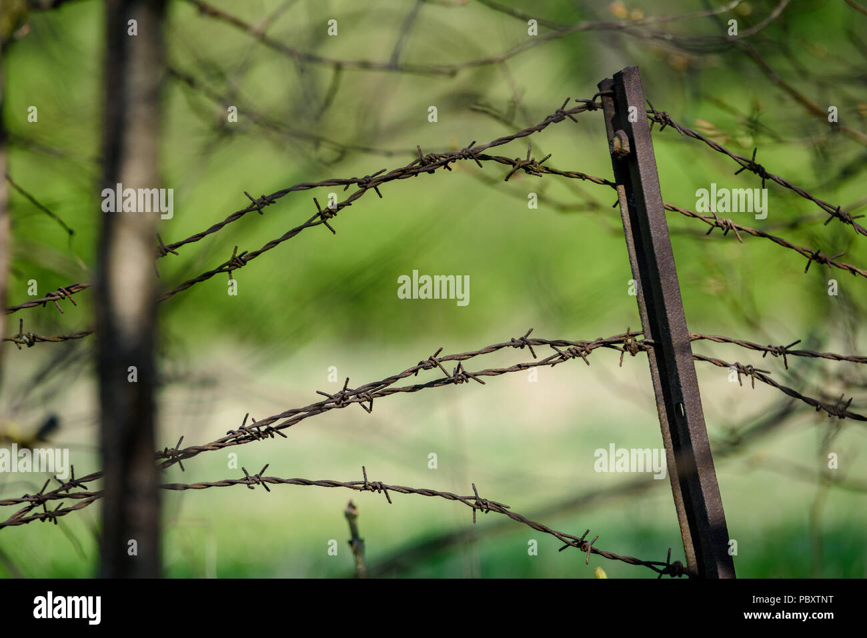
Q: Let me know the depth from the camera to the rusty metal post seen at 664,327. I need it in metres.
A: About 1.116 metres
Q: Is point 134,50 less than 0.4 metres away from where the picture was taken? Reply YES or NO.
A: NO
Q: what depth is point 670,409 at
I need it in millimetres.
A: About 1124 millimetres
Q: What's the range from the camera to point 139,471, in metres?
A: About 0.755 metres
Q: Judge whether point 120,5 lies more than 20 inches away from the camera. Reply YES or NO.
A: YES
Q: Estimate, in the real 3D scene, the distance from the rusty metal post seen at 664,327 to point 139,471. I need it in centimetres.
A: About 64.3 centimetres
